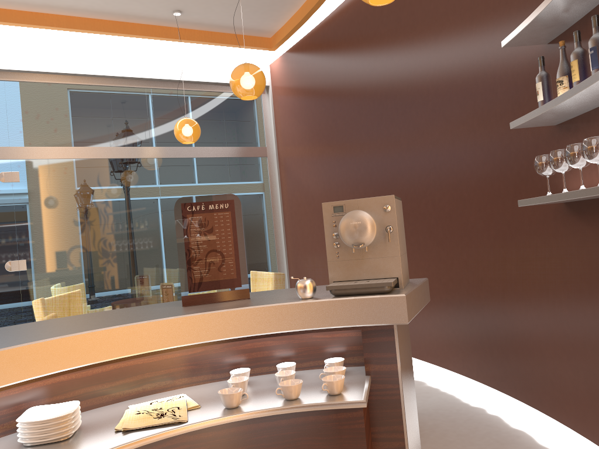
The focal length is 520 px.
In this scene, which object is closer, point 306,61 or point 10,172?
point 10,172

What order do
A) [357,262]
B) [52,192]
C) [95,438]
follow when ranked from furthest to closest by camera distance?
[52,192] > [357,262] > [95,438]

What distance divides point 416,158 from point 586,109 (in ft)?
6.99

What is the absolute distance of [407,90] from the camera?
4.60m

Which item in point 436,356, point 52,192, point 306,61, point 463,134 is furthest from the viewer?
point 306,61

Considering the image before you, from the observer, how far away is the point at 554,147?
2841 mm

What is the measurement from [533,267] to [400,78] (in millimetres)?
2257

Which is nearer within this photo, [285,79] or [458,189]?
[458,189]

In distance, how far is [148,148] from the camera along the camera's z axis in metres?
6.56

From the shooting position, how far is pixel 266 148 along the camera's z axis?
7332mm

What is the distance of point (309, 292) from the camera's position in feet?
5.96

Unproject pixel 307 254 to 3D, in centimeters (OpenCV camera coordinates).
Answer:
(10, 39, 676)

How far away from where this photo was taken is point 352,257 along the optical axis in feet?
6.26

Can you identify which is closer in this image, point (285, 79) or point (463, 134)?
point (463, 134)

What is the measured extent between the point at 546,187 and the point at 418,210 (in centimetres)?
167

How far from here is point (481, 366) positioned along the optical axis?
3891mm

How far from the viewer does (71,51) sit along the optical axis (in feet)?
20.1

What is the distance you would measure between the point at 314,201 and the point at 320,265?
0.80 m

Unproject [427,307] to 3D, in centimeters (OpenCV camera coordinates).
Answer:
(113, 73, 458)

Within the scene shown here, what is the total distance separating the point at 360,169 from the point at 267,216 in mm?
2143

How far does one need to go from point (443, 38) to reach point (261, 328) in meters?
3.13

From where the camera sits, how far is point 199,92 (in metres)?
6.94

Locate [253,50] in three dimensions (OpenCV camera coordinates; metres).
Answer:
(-0.62, -2.33, 6.96)
